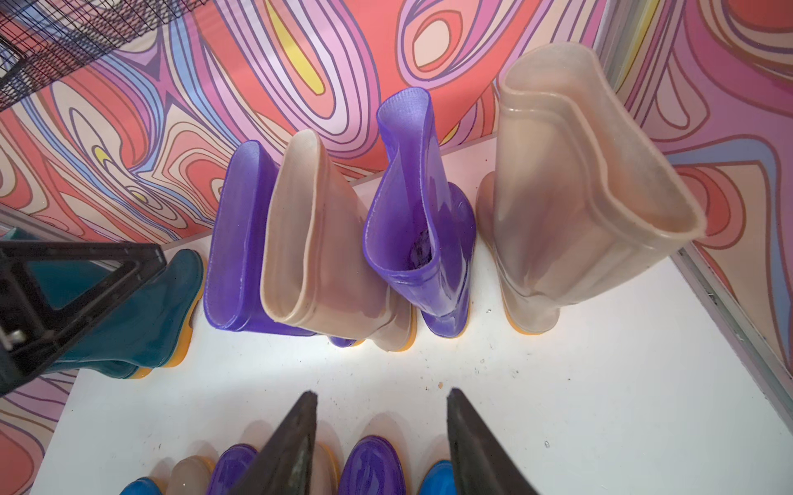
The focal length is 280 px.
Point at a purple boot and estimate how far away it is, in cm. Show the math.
Pixel: (373, 475)
Edges: (345, 465), (400, 465)
Size in the image = 400 - 345 = 55 px
Real size ~ 6.6 cm
Depth = focal length * real size / size in the image = 280 * 6.6 / 55 = 33.6 cm
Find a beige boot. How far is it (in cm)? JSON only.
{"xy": [587, 208], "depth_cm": 15.9}
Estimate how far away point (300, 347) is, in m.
0.47
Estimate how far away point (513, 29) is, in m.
0.42
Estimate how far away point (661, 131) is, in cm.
39.6
